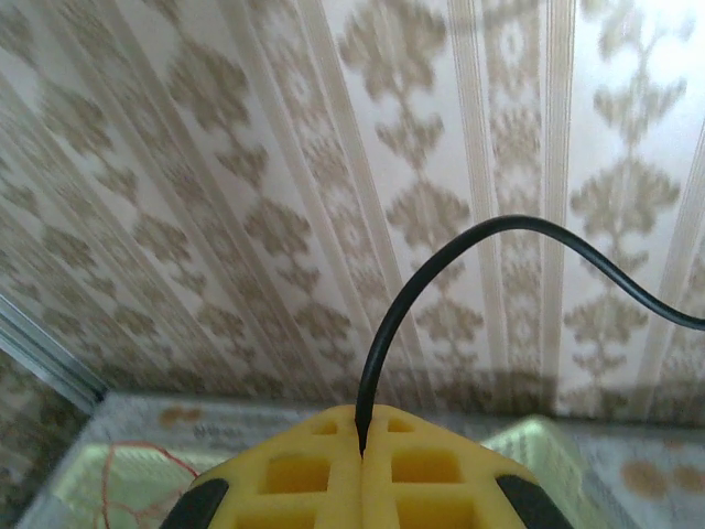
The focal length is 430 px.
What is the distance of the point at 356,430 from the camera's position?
78 mm

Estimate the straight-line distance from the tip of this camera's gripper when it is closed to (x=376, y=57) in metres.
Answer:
0.25

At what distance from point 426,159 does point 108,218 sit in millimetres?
339

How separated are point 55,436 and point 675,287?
0.88 meters

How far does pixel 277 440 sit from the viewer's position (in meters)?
0.07

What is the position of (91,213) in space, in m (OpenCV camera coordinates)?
(-0.276, -0.053, 0.447)

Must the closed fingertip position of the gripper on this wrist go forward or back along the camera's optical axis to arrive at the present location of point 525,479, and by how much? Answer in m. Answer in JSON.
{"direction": "back", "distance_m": 0.031}

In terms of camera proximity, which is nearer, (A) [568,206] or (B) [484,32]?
(B) [484,32]

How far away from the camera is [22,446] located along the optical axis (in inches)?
25.96

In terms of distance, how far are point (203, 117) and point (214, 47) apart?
5.8 centimetres

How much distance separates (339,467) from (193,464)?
51.7 cm

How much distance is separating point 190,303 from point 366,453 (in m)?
0.50

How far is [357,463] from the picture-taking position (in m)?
0.07

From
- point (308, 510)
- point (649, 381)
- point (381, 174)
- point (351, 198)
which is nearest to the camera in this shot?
point (308, 510)

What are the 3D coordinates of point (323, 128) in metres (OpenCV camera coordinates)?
(-0.024, -0.101, 0.320)

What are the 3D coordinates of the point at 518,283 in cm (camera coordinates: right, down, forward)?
(14.5, 1.7, 38.4)

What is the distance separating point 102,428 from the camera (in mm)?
673

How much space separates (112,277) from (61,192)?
126mm

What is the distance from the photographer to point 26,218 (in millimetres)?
478

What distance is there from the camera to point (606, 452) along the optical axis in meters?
0.46

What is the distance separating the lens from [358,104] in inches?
11.85

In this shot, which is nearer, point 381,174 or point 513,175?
point 513,175

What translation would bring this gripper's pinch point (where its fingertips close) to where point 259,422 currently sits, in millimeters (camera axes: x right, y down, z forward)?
(-136, 187, 509)

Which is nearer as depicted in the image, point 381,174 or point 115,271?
point 381,174

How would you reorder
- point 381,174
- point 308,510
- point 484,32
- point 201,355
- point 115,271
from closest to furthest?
point 308,510 < point 484,32 < point 381,174 < point 115,271 < point 201,355

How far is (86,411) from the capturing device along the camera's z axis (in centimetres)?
74.9

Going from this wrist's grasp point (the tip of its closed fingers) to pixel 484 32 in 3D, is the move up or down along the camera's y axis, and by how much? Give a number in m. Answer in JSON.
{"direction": "up", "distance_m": 0.173}
